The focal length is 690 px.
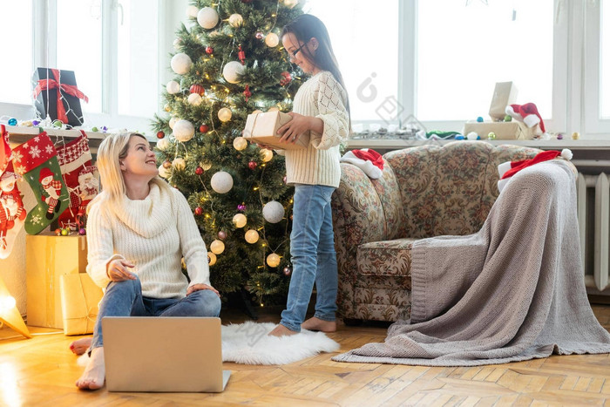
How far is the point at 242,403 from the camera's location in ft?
5.76

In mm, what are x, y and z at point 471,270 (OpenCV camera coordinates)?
(603, 244, 2521)

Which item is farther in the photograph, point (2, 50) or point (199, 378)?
point (2, 50)

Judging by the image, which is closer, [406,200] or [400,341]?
[400,341]

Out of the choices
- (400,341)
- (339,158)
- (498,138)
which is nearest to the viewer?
(400,341)

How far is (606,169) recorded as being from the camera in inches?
134

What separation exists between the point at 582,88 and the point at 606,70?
0.49 ft

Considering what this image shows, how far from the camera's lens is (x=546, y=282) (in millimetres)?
2371

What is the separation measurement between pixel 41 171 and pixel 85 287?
531mm

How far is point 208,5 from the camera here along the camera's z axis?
3002 mm

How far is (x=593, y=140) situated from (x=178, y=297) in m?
2.15

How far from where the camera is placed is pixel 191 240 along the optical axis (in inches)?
92.9

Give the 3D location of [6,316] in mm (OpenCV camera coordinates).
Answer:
(-1116, 423, 2594)

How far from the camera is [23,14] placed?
314cm

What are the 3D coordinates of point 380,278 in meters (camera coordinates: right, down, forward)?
(0.30, 0.30, 2.76)

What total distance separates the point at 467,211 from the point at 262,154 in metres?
0.95

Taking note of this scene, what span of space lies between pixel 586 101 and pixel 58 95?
2.57 meters

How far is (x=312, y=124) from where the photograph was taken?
2.37 m

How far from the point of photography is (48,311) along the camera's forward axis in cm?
285

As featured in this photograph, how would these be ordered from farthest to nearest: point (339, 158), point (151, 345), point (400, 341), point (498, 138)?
point (498, 138)
point (339, 158)
point (400, 341)
point (151, 345)

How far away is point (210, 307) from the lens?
220 cm

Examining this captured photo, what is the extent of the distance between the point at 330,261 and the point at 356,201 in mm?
266

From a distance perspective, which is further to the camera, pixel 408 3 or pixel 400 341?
pixel 408 3
